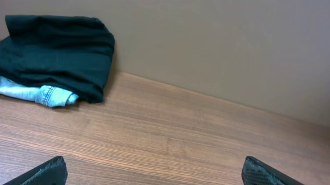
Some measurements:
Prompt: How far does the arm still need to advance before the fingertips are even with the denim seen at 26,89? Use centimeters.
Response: Approximately 25.1cm.

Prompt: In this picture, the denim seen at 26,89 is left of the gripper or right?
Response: The answer is left.

